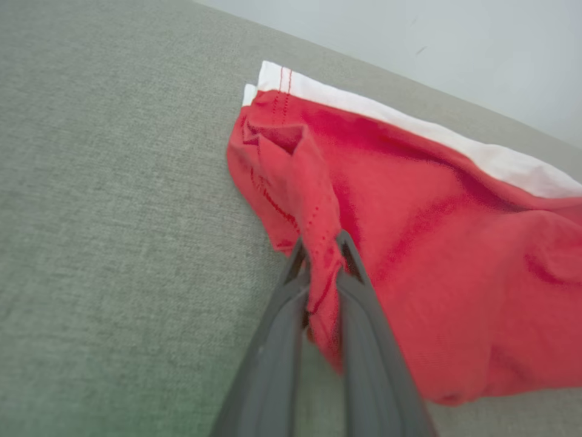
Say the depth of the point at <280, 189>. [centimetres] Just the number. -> 12.6
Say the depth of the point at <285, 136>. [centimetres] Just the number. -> 14.3
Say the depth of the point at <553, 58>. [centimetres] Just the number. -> 46.3
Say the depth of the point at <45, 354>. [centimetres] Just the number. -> 9.7
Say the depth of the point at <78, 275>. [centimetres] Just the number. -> 11.2
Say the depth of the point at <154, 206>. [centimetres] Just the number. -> 13.5
